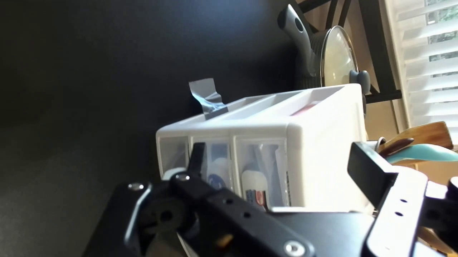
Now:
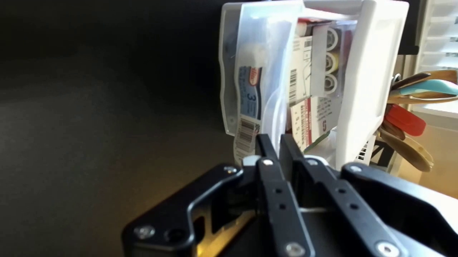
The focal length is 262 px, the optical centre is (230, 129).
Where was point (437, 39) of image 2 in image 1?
[417, 77]
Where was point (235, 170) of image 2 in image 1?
on the gripper
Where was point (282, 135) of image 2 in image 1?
moved
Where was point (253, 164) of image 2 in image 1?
moved
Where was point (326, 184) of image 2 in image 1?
on the gripper
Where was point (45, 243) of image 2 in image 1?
out of view
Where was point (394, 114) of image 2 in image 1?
hidden
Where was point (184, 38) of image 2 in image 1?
[110, 181]
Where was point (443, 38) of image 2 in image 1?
[423, 75]
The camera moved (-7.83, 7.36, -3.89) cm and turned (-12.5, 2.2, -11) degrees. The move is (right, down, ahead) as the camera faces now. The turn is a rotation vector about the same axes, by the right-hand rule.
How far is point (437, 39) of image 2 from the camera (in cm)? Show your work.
Same point in image 1: (417, 77)
Lens distortion: small
With the camera's turn undone = (417, 77) rotated by (12.5, -2.2, 11) degrees = (424, 55)
Shift in y = 55 − 39 = 16 px
Pixels from centre = 55 − 129 = -74 px
Depth = (focal length × move down − pixels from centre × move ahead) / shift = (262 × 7.36 − (-74) × (-3.89)) / 16 = (1928.32 − 287.86) / 16 = 1640.46 / 16 = 102.5 cm
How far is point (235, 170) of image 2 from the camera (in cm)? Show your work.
Same point in image 1: it moves with the camera, so can't triangulate
Estimated depth ≈ 12.0 cm
